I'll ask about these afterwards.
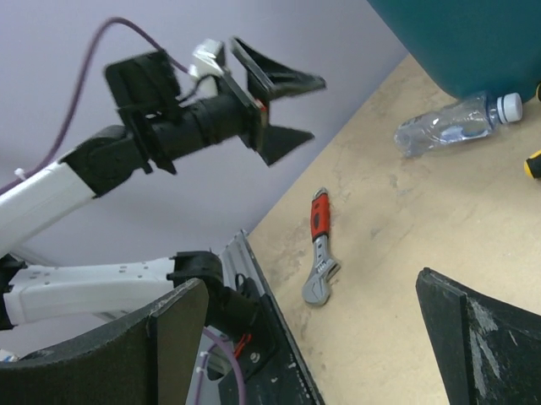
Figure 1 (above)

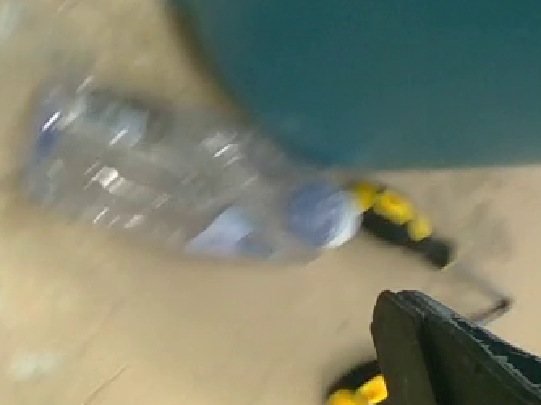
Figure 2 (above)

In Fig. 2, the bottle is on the left.
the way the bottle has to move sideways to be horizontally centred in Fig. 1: left.
